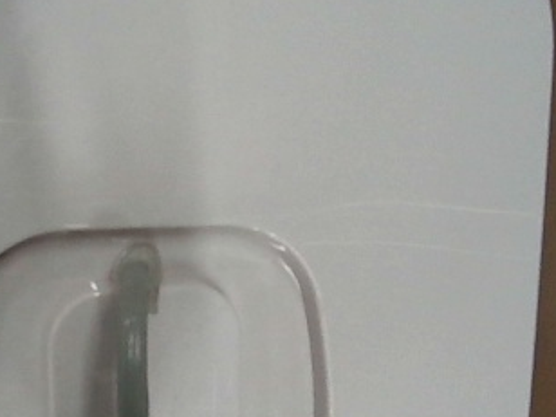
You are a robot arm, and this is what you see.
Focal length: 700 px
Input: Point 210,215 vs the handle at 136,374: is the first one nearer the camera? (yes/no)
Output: No.
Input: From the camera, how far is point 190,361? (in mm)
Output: 170mm.
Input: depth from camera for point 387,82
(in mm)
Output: 182mm.
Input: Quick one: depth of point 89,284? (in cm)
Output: 16.0cm.
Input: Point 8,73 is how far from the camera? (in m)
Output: 0.150m.
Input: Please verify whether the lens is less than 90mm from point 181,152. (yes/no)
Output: No.
